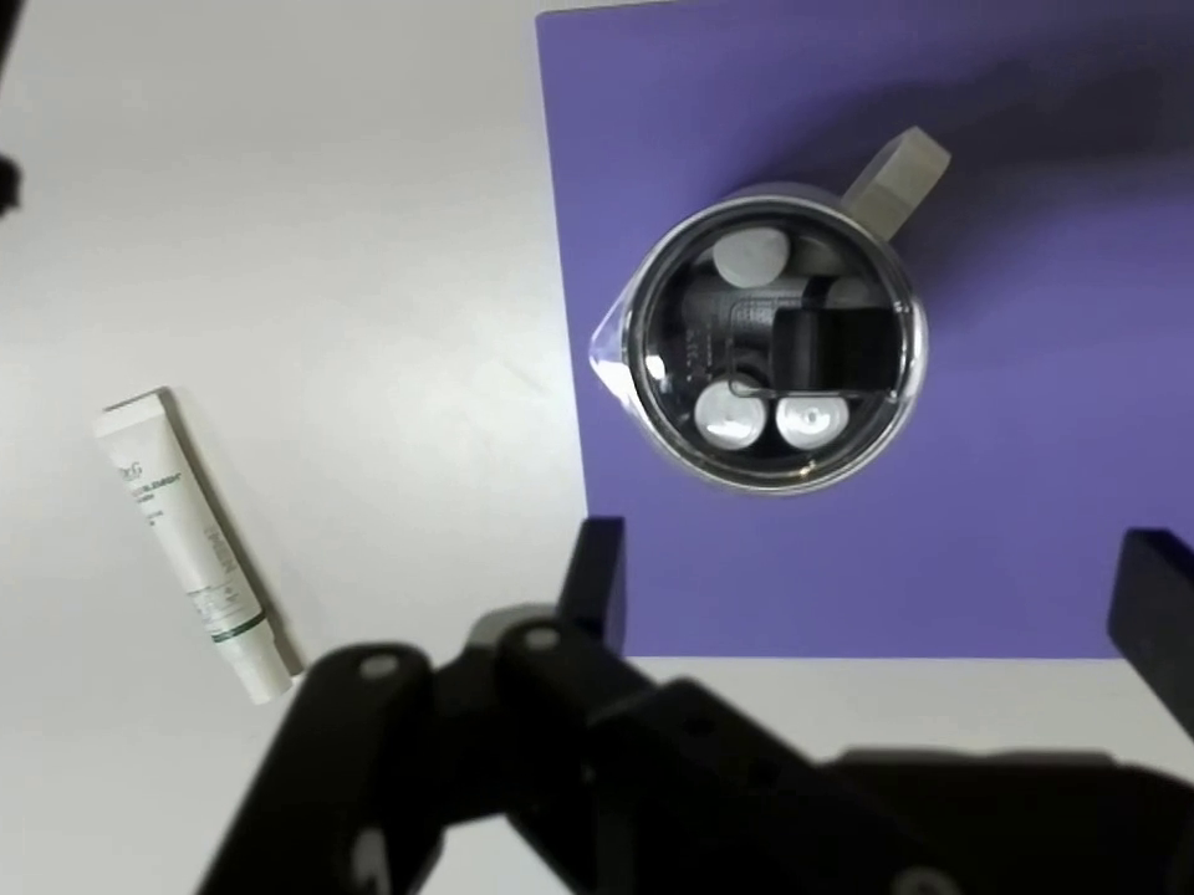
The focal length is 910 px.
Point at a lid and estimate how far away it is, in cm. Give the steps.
Location: (254, 656)
Opposite edges: (242, 634), (274, 698)
Size in pixels = √((274 - 242)² + (698 - 634)²) = 72 px
True size ≈ 3.3 cm
Depth = focal length · true size / size in pixels = 910 · 3.3 / 72 = 41.7 cm
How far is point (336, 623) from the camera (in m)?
0.412
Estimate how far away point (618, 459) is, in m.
0.372
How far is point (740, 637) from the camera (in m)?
0.393
